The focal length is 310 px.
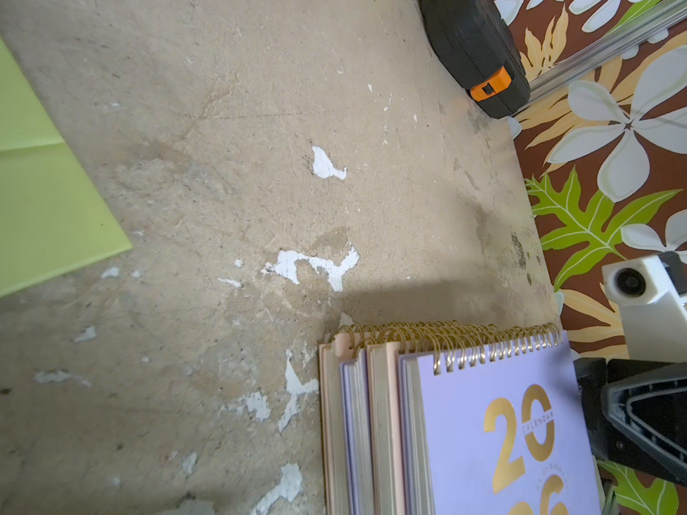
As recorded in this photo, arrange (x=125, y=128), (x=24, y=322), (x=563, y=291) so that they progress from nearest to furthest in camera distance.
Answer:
(x=24, y=322), (x=125, y=128), (x=563, y=291)

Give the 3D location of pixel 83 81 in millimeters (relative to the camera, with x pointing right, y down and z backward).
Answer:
(-95, -60, -120)

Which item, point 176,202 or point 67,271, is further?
point 176,202

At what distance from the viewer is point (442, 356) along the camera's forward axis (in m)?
0.136

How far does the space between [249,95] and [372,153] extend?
10.0 cm

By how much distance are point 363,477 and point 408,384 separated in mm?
43

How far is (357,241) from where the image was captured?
7.92 inches

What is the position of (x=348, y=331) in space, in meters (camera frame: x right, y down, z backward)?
(0.003, 0.037, -0.167)

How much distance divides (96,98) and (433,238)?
0.758 ft

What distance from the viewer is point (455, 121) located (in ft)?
1.279

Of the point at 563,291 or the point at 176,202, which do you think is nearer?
the point at 176,202

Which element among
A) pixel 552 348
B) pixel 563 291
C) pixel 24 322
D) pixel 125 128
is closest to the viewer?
pixel 24 322

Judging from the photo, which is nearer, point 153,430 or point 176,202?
point 153,430

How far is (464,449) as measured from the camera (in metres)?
0.132

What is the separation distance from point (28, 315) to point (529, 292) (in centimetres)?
49.3

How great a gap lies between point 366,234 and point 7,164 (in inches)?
6.32

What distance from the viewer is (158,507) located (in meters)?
0.105

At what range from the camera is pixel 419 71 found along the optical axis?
1.142 ft

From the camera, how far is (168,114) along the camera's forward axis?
13.8cm

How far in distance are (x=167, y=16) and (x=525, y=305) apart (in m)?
0.446

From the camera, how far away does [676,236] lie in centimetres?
46.1

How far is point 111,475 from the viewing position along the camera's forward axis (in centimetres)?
10.0

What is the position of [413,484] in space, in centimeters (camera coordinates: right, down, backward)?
(2.8, 8.3, -11.9)
